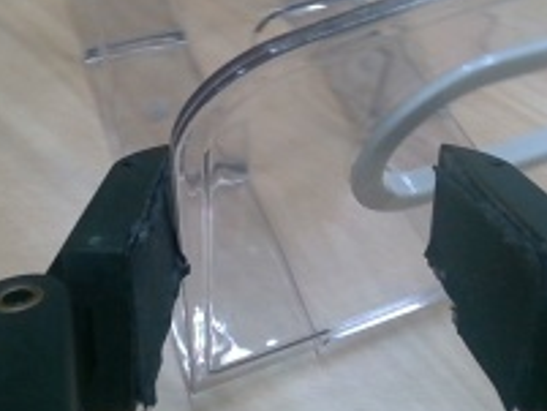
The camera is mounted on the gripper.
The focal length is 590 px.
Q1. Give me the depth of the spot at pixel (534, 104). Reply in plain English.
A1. Approximately 10.6 inches.

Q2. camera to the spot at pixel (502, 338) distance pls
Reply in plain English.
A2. Looks like 3.2 inches.

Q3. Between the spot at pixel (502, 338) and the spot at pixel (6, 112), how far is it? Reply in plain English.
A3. 8.9 inches or so.

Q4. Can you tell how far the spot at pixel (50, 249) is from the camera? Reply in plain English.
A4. I'd estimate 8.5 inches.

